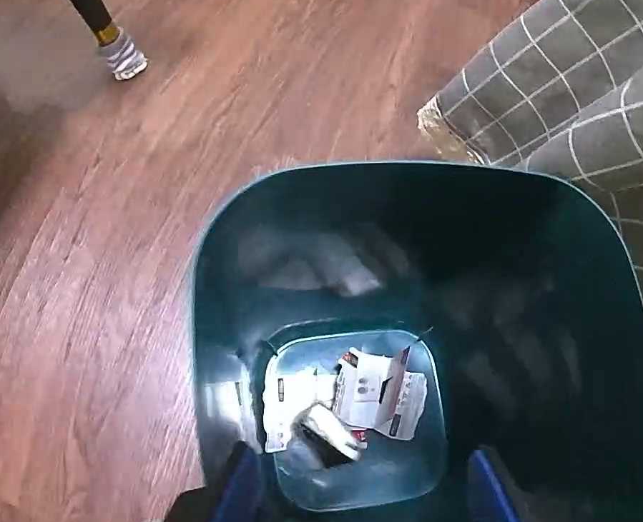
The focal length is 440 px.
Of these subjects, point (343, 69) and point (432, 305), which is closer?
point (432, 305)

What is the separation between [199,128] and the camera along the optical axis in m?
0.545

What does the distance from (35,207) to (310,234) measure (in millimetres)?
434

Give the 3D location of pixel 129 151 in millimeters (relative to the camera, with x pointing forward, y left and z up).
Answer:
(523, 248, 149)

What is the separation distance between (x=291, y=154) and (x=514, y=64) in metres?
0.305

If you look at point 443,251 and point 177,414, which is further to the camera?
point 177,414

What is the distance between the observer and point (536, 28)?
0.270m

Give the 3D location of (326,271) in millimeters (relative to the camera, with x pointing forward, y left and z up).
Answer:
(319, -4, -8)

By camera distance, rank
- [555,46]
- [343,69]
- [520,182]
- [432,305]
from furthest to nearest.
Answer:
[343,69] > [432,305] > [555,46] > [520,182]

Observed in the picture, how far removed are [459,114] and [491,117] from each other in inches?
1.29

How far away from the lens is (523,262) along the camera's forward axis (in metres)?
0.281

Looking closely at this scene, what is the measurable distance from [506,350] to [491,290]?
5.1 centimetres

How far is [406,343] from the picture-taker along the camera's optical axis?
1.495 ft

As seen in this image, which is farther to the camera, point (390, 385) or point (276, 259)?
point (390, 385)

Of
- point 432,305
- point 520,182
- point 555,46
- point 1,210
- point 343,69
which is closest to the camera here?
point 520,182

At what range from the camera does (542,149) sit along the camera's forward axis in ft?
0.818

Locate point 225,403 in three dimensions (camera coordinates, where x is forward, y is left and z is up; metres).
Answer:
(0.206, 0.048, -0.069)

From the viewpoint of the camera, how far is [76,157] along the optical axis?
1.684 feet

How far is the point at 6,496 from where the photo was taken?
0.353m

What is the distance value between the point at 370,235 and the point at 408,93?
0.421 meters

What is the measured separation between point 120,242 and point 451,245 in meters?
0.372

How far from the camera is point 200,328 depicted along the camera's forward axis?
0.579 feet

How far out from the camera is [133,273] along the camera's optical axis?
46.5 cm
